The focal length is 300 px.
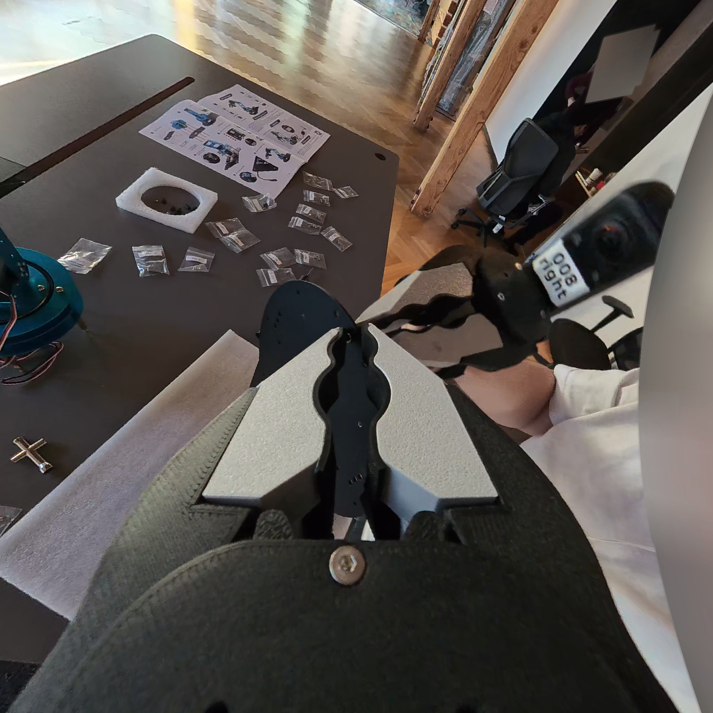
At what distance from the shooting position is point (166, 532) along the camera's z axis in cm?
5.8

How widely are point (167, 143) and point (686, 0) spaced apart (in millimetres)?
5771

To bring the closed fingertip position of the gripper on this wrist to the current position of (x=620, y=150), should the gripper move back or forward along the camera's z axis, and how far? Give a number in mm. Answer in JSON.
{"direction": "forward", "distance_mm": 3907}

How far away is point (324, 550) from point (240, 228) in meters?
0.613

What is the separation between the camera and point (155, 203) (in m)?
0.516

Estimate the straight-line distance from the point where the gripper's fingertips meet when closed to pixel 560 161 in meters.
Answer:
3.210

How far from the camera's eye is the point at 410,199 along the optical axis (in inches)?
122.78

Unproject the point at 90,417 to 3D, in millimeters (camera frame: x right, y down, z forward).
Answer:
(-293, 67, 329)

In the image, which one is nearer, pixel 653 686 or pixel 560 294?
pixel 653 686

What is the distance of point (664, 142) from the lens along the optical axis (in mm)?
2239

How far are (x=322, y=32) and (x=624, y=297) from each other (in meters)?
6.253

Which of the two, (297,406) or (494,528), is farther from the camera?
(297,406)

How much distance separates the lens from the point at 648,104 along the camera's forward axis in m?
3.842

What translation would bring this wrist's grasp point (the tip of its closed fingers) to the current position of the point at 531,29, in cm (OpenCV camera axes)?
(113.2, -209.8, 178.0)

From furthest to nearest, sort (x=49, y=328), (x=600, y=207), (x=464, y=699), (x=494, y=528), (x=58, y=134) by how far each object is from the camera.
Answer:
(x=58, y=134) > (x=49, y=328) > (x=600, y=207) > (x=494, y=528) > (x=464, y=699)

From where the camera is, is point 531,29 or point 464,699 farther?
point 531,29

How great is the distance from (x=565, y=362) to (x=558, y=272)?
6.255 ft

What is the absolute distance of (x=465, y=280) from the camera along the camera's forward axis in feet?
0.658

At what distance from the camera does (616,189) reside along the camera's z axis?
250.6 cm

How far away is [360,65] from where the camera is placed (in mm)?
4825

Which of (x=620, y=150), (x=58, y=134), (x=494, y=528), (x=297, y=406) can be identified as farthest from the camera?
(x=620, y=150)

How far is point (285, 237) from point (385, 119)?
181.30 inches

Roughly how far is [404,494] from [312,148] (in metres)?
0.954

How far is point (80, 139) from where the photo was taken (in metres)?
0.531

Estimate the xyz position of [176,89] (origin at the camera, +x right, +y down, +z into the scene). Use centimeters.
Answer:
(-43.4, -64.3, 72.0)

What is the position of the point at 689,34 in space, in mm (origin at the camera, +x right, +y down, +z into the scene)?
(3759, -3642, 3382)

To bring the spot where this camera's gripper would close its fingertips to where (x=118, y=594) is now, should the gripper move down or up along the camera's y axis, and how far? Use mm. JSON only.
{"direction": "down", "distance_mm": 54}
